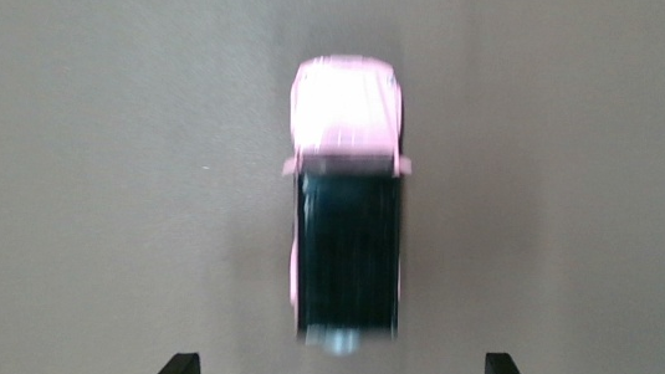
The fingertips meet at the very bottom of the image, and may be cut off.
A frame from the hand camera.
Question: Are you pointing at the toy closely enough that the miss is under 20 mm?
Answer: No.

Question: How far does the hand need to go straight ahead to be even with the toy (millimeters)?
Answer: 31 mm.

